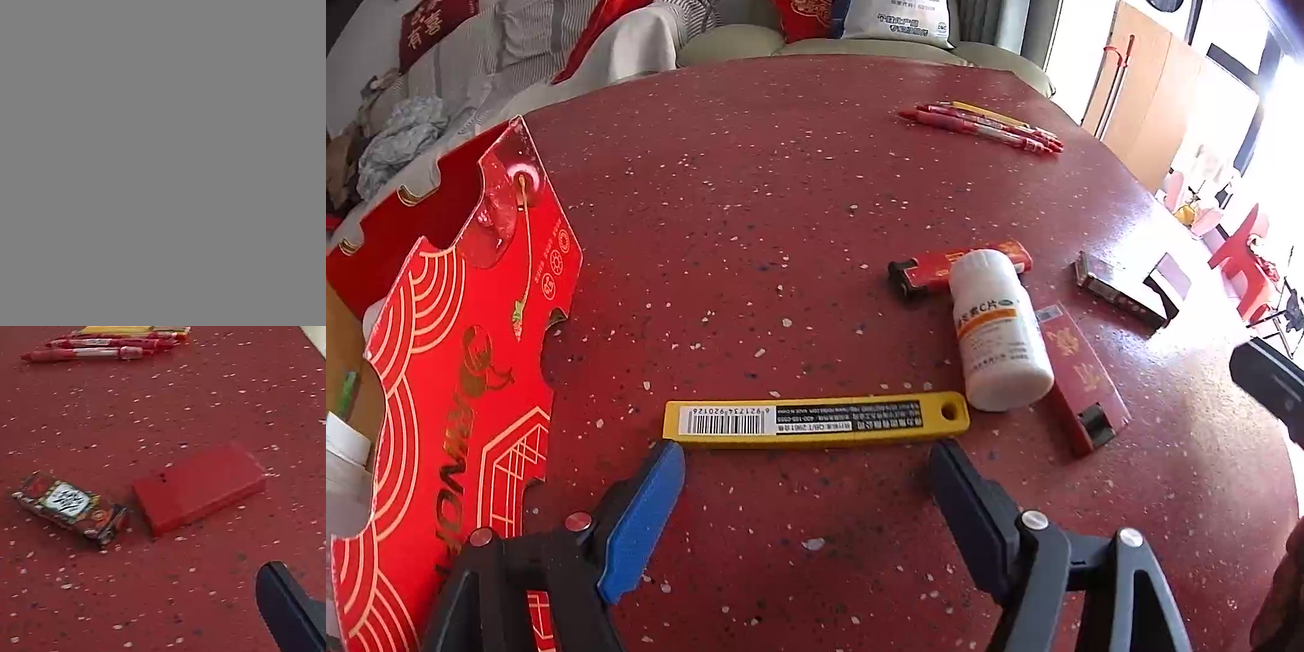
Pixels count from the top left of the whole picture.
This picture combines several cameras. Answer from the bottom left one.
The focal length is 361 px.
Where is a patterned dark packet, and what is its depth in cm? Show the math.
Position in the image: (70, 509)
Edges: (59, 526), (79, 488)
Size in the image = √((79 − 59)² + (526 − 488)²) = 43 px
Physical size ≈ 2.4 cm
Distance from the camera = focal length × physical size ÷ size in the image = 361 × 2.4 ÷ 43 = 20.1 cm
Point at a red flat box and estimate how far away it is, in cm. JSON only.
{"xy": [201, 489], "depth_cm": 18.3}
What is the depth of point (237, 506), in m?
0.182
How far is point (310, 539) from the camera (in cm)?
15.7
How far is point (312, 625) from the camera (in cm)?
7.2
